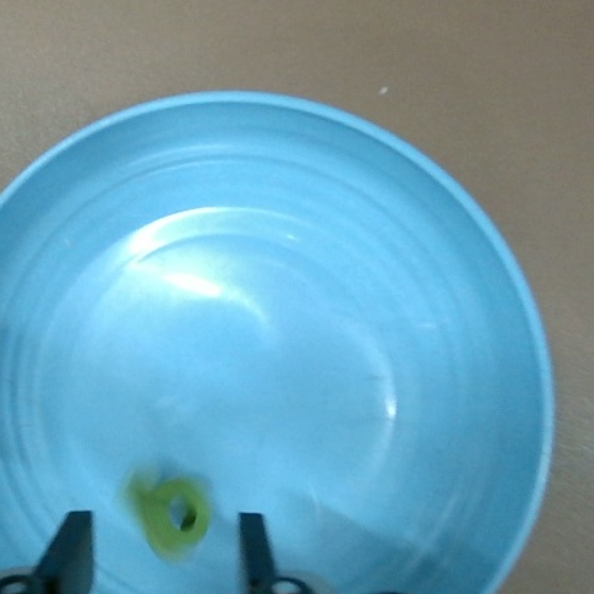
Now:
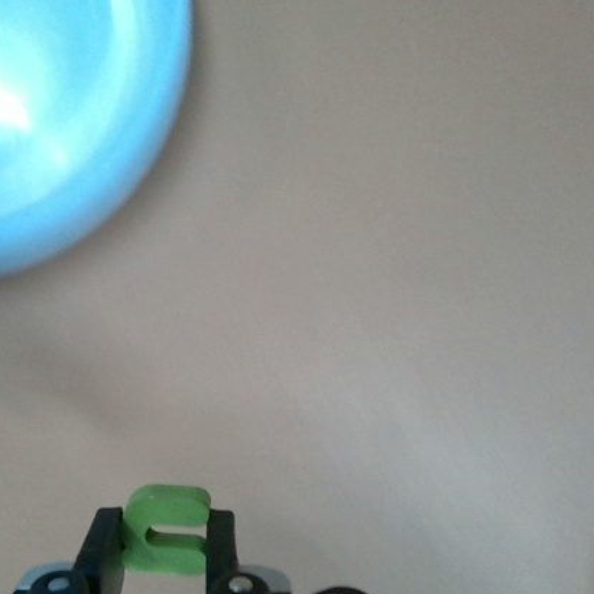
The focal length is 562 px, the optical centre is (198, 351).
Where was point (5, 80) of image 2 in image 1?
[295, 447]
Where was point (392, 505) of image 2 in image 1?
out of view
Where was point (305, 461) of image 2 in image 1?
out of view
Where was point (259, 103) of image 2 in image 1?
out of view
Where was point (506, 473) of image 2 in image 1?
out of view
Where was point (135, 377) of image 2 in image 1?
out of view
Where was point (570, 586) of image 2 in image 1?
out of view
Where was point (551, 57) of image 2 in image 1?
out of view
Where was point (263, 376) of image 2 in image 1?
out of view
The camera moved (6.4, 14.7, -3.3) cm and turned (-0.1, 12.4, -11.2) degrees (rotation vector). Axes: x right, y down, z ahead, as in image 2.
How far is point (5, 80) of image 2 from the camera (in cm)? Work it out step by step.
In image 1: (295, 447)
Lens distortion: small
Corrected for the turn = (295, 447) rotated by (0.1, -12.4, 11.2) degrees = (153, 450)
Disparity in y = 450 - 80 = 370 px
Pixels from centre = 450 - 351 = 99 px
Depth = (focal length * move down - pixels from centre * move ahead) / disparity = (562 * 14.7 - 99 * (-3.3)) / 370 = (8261.4 - (-326.7)) / 370 = 8588.1 / 370 = 23.2 cm
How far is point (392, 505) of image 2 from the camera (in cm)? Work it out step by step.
In image 1: out of view, so can't triangulate
Depth ~ 25.9 cm
